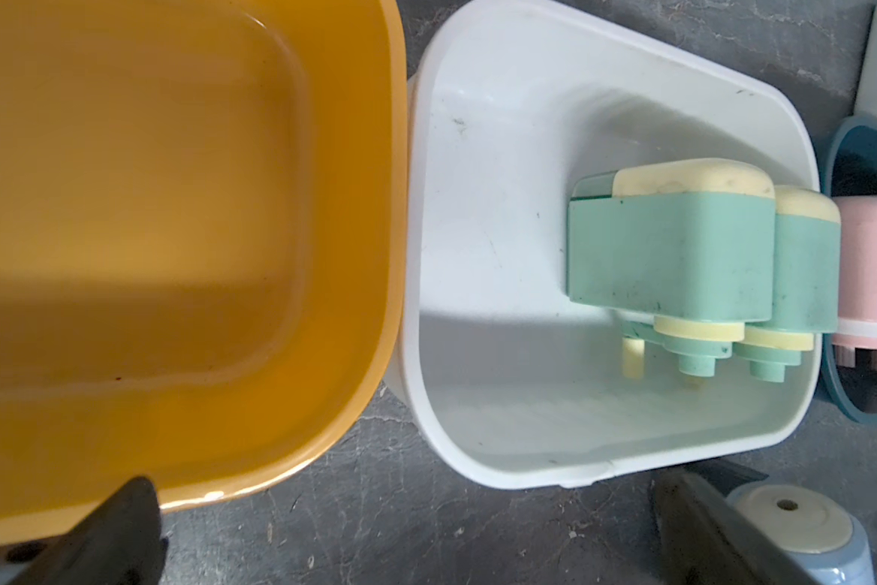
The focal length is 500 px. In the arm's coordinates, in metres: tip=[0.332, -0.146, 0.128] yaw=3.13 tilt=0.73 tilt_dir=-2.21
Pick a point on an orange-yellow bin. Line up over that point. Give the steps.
Orange-yellow bin: pixel (43, 67)
Where the gripper would land: (319, 437)
Offset right in the picture ≈ -0.077 m
Offset up in the picture ≈ 0.106 m
Picture right, in the arm's axes = (cos(yaw), sin(yaw)) = (cos(3.13), sin(3.13)) = (-1.000, 0.012)
Picture up, in the arm's axes = (-sin(yaw), cos(yaw)) = (-0.012, -1.000)
Move = offset right · picture right + offset up · picture up = -0.077 · (-1.000, 0.012) + 0.106 · (-0.012, -1.000) = (0.076, -0.107) m
Target = tip + move = (0.332, -0.146) + (0.076, -0.107) = (0.408, -0.253) m
Distance to move = √(0.076² + (-0.107)²) = 0.131 m
Lined up already (within 0.02 m)? 0.131 ≥ 0.02, so no
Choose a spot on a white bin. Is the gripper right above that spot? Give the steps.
White bin: pixel (550, 96)
Where the gripper would land: (319, 437)
Offset right in the picture ≈ 0.132 m
Offset up in the picture ≈ 0.126 m
Picture right, in the arm's axes = (cos(yaw), sin(yaw)) = (cos(3.13), sin(3.13)) = (-1.000, 0.012)
Picture up, in the arm's axes = (-sin(yaw), cos(yaw)) = (-0.012, -1.000)
Move = offset right · picture right + offset up · picture up = 0.132 · (-1.000, 0.012) + 0.126 · (-0.012, -1.000) = (-0.134, -0.124) m
Target = tip + move = (0.332, -0.146) + (-0.134, -0.124) = (0.198, -0.270) m
Distance to move = √((-0.134)² + (-0.124)²) = 0.183 m
Lined up (within 0.02 m)? 0.183 ≥ 0.02, so no
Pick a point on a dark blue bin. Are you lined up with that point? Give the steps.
Dark blue bin: pixel (875, 158)
Where the gripper would land: (319, 437)
Offset right in the picture ≈ 0.397 m
Offset up in the picture ≈ 0.117 m
Picture right, in the arm's axes = (cos(yaw), sin(yaw)) = (cos(3.13), sin(3.13)) = (-1.000, 0.012)
Picture up, in the arm's axes = (-sin(yaw), cos(yaw)) = (-0.012, -1.000)
Move = offset right · picture right + offset up · picture up = 0.397 · (-1.000, 0.012) + 0.117 · (-0.012, -1.000) = (-0.398, -0.112) m
Target = tip + move = (0.332, -0.146) + (-0.398, -0.112) = (-0.066, -0.258) m
Distance to move = √((-0.398)² + (-0.112)²) = 0.413 m
Lined up (within 0.02 m)? 0.413 ≥ 0.02, so no
